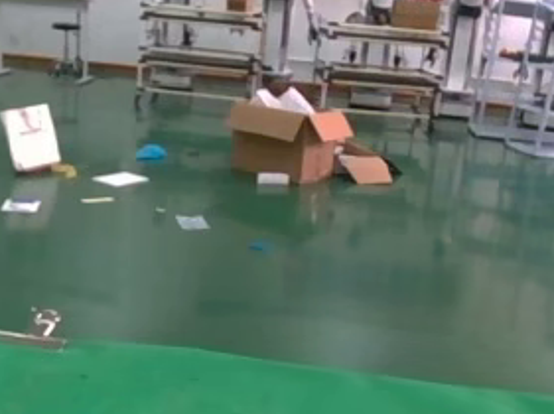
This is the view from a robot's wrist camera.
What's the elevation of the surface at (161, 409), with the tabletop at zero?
0.0 cm

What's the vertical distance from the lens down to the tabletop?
34.0 cm

